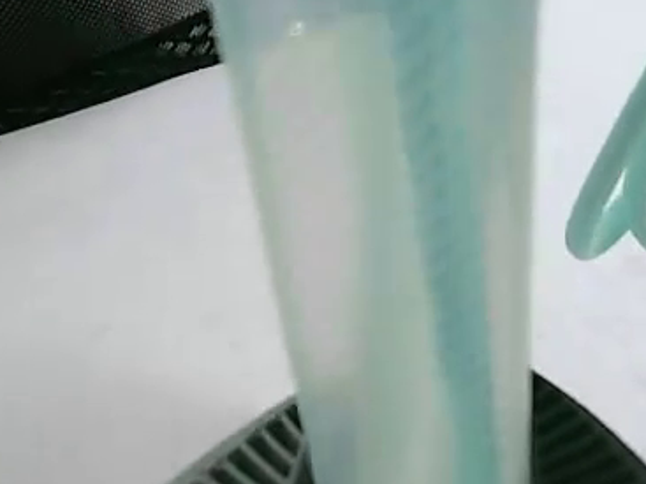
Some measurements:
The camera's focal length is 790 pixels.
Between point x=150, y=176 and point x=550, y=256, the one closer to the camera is point x=550, y=256.
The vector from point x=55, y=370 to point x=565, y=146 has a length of 10 inches.
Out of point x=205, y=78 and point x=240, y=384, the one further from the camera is point x=205, y=78.
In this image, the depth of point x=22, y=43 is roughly 22 inches.
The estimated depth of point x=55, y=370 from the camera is 12 inches.
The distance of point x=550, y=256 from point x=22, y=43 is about 16 inches.
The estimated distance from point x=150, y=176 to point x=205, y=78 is 3 inches.
